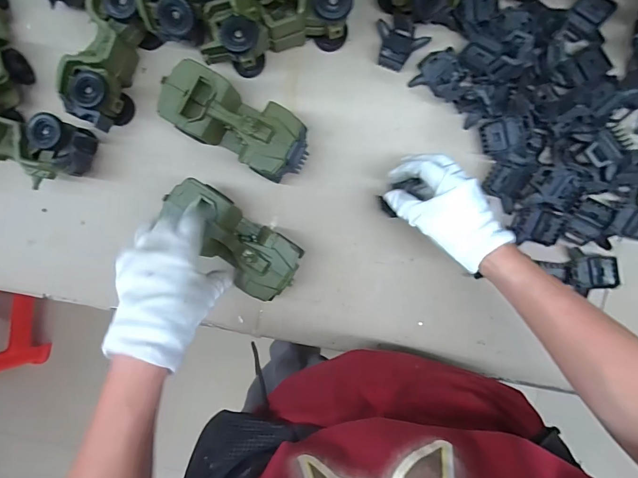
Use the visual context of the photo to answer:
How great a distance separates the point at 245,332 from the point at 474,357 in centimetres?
30.2

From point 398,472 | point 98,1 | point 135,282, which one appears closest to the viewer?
point 398,472

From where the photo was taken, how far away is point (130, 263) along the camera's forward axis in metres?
0.32

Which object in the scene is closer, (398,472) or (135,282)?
(398,472)

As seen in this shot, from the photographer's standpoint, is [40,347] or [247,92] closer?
[247,92]

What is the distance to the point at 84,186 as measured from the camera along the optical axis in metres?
0.47

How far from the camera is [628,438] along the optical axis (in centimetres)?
30.7

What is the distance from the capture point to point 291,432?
0.32 meters

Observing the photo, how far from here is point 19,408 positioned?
1.37m

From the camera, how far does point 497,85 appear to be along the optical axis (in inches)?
18.65

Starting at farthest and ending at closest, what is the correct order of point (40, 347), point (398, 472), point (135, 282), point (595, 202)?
point (40, 347)
point (595, 202)
point (135, 282)
point (398, 472)

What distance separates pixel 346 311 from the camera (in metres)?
0.50

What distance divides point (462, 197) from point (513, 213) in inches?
5.59

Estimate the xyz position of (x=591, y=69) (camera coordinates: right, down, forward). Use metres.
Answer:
(0.325, -0.205, 0.482)

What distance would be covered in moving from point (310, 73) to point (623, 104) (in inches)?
14.87

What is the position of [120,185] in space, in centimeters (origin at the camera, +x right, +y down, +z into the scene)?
(-28.3, -7.5, 49.6)

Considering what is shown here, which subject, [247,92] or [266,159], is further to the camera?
[247,92]

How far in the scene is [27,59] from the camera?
477 millimetres

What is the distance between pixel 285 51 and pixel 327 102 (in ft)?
0.30

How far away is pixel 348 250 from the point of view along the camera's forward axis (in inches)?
19.77

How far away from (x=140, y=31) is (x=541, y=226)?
0.56 m

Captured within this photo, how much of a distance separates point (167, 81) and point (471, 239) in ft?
1.27

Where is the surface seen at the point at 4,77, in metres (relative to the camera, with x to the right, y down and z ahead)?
(-0.408, -0.210, 0.437)
